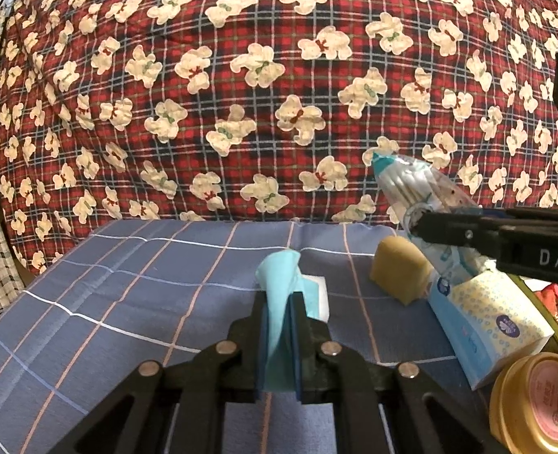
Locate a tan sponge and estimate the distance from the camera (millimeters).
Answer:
(399, 269), 242 millimeters

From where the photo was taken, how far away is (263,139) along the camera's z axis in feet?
1.180

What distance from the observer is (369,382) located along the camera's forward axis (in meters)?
0.059

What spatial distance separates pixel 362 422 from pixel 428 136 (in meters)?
0.424

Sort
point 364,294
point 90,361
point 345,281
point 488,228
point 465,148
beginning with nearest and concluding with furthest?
point 488,228, point 90,361, point 364,294, point 345,281, point 465,148

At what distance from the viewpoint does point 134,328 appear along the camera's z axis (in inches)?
7.83

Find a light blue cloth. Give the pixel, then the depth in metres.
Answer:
[280, 284], 0.110 metres

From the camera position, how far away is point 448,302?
0.196 m

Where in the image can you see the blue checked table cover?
[142, 284]

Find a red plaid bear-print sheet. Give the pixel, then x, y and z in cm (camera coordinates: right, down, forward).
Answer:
(245,78), at (-4.8, -21.2, 31.1)

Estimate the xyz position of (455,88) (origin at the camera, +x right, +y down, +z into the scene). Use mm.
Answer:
(299, -239, 300)

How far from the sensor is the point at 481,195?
389 mm

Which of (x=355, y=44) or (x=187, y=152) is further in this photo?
(x=187, y=152)

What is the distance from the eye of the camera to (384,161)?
0.455 feet

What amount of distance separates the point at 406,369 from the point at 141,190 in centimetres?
49.1

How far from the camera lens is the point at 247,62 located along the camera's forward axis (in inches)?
11.88

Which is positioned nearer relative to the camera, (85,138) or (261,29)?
(261,29)

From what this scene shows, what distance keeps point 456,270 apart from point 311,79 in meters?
0.307

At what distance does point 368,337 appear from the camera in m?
0.204

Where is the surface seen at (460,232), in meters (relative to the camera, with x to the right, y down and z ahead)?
(0.099, 0.002, 0.111)

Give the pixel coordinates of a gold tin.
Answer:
(533, 403)

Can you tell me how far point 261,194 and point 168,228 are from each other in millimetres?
172
